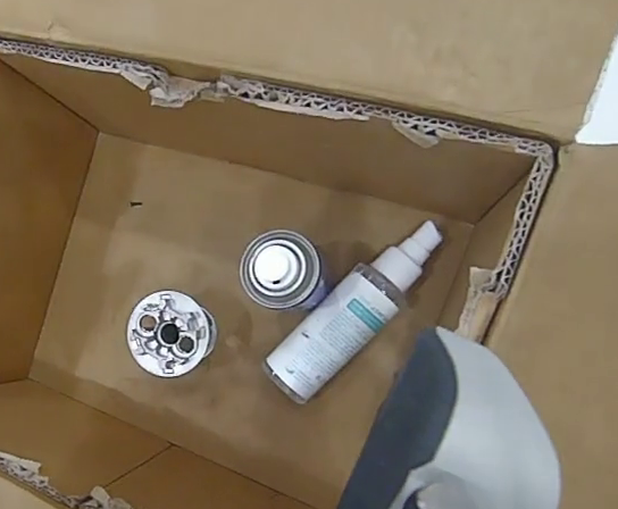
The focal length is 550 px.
<question>Which is closest to the camera between the spot at (548,398) and the spot at (188,456)?</question>
<answer>Should be the spot at (548,398).</answer>
<question>What depth would a depth sensor at the camera report for the white spray bottle seen at (344,325)?</question>
<answer>It's about 363mm away.</answer>
<question>Please tell me the depth of the spot at (111,317) as seen from the camera.</question>
<answer>Depth: 422mm.</answer>
<question>Ranking the spot at (223,437) and the spray can seen at (278,268) by distance from the camera, which comes out farther?</question>
<answer>The spot at (223,437), by depth.</answer>
<question>Check if the spot at (118,168) is closer to camera than the spot at (473,424).</question>
<answer>no</answer>
<question>What's the camera's distance to the spot at (478,494)?</question>
<answer>Approximately 83mm.</answer>
